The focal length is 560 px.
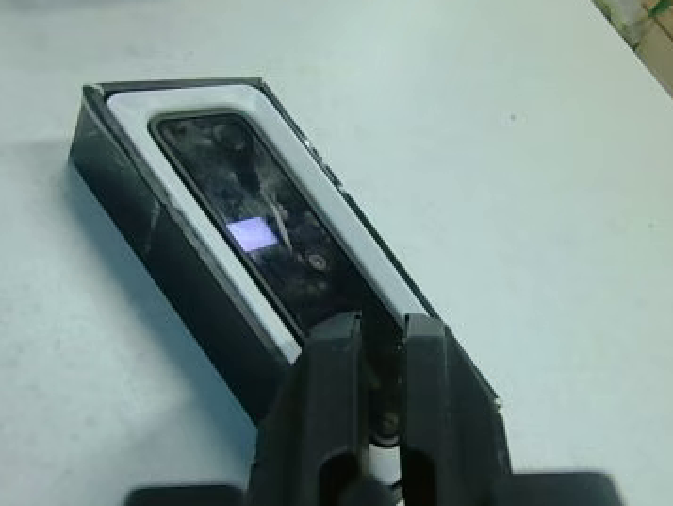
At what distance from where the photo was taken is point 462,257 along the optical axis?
203mm

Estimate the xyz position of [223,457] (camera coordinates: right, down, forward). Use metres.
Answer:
(-0.024, 0.042, 0.112)

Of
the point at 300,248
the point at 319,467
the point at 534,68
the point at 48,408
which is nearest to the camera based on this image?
the point at 319,467

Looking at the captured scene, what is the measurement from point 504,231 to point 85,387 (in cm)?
17.4

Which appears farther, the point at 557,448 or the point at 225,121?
the point at 557,448

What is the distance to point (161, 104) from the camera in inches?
5.35

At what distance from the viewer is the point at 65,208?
0.433ft

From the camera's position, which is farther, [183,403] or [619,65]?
[619,65]

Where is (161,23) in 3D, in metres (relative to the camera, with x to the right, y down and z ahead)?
(-0.054, -0.070, 0.194)

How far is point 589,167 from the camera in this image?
1.070 feet

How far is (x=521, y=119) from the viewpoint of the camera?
31.1 cm

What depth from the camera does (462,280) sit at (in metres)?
0.196

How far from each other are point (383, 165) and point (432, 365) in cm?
13.1

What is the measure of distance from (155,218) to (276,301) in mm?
31

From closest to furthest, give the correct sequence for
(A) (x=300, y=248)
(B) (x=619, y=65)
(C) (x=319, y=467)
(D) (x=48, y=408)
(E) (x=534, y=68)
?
1. (C) (x=319, y=467)
2. (D) (x=48, y=408)
3. (A) (x=300, y=248)
4. (E) (x=534, y=68)
5. (B) (x=619, y=65)

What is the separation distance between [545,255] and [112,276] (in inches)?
6.98

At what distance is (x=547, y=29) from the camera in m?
0.438

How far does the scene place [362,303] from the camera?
13.0 cm

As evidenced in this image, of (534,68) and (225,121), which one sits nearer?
(225,121)

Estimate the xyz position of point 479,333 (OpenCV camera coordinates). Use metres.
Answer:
(0.048, 0.026, 0.182)

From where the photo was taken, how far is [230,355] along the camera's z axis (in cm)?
12.0

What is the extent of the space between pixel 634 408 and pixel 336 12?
208 millimetres

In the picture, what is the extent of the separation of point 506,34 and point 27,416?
36.3 centimetres
